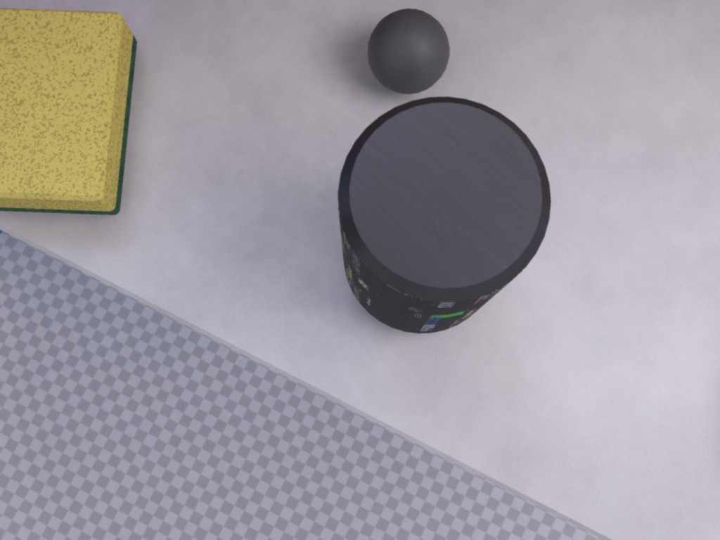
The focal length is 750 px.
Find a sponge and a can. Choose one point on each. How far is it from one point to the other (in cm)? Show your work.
Sponge: at (64, 110), depth ≈ 34.9 cm
Can: at (439, 211), depth ≈ 25.4 cm
Offset in the image plane ≈ 17.4 cm
Depth offset = 34.9 - 25.4 = 9.5 cm
Straight-line distance = √(offset in the image plane² + depth offset²) = √(17.4² + 9.5²) = 19.8 cm
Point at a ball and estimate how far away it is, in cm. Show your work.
Location: (408, 51)
Edges: (408, 8), (408, 93)
Span in the image = 93 - 8 = 85 px
Physical span ≈ 3.9 cm
Distance = focal length · physical span / span in the image = 750 · 3.9 / 85 = 34.4 cm
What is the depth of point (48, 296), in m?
1.045
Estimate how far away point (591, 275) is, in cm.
36.2
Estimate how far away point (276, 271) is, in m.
0.362
